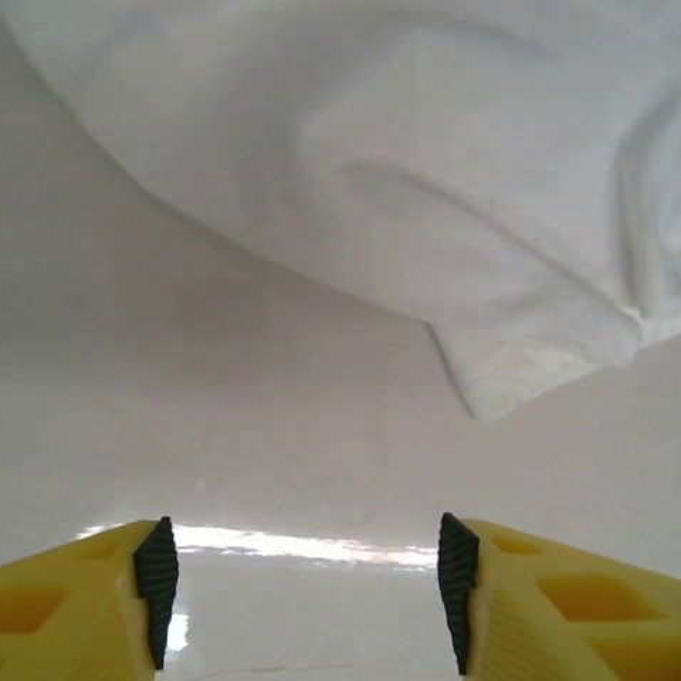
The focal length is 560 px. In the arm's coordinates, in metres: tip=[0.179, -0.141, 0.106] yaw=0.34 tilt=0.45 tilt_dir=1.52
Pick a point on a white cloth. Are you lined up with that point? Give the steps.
White cloth: at (497, 169)
Spot straight below the gripper: (255, 437)
Offset right in the image ≈ 0.084 m
Offset up in the image ≈ 0.089 m
Image right, in the arm's axes = (cos(yaw), sin(yaw)) = (cos(0.34), sin(0.34)) = (0.943, 0.333)
Image up, in the arm's axes = (-sin(yaw), cos(yaw)) = (-0.333, 0.943)
Move = offset right * image right + offset up * image up = 0.084 * (0.943, 0.333) + 0.089 * (-0.333, 0.943) = (0.050, 0.112) m
New position = tip + move = (0.179, -0.141) + (0.050, 0.112) = (0.229, -0.029) m
Length of the move = sqrt(0.050^2 + 0.112^2) = 0.123 m
Lined up (within 0.02 m)? 0.123 >= 0.02, so no
